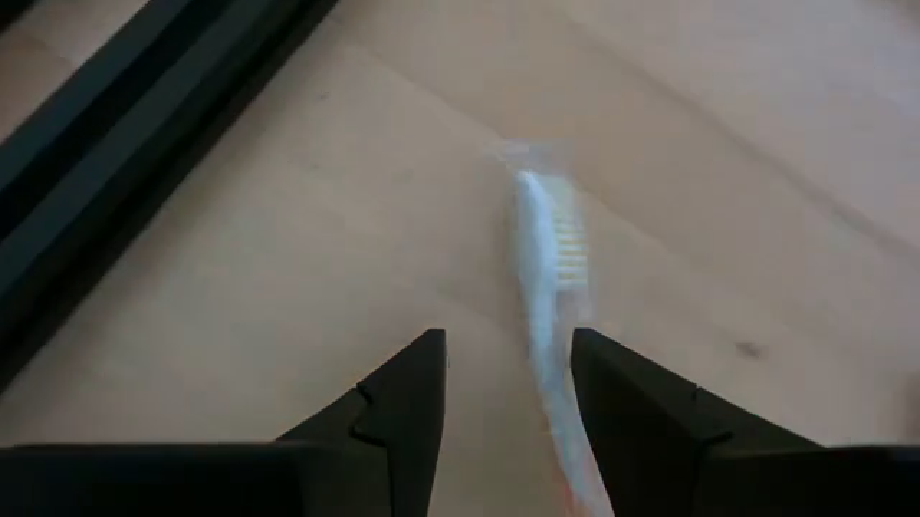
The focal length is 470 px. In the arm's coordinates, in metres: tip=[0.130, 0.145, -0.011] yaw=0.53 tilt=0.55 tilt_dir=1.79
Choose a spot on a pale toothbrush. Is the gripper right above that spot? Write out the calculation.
Pale toothbrush: at (546, 273)
Going straight down, the gripper lands at: (500, 343)
Gap right in the image ≈ 0.011 m
Gap up in the image ≈ 0.018 m
Image right, in the arm's axes = (cos(yaw), sin(yaw)) = (cos(0.53), sin(0.53)) = (0.863, 0.506)
Image up, in the arm's axes = (-sin(yaw), cos(yaw)) = (-0.506, 0.863)
Move = gap right × image right + gap up × image up = 0.011 × (0.863, 0.506) + 0.018 × (-0.506, 0.863) = (0.000, 0.021) m
Target = tip + move = (0.130, 0.145) + (0.000, 0.021) = (0.130, 0.166) m
Length of the move = √(0.000² + 0.021²) = 0.021 m
Lined up (within 0.02 m)? 0.021 ≥ 0.02, so no
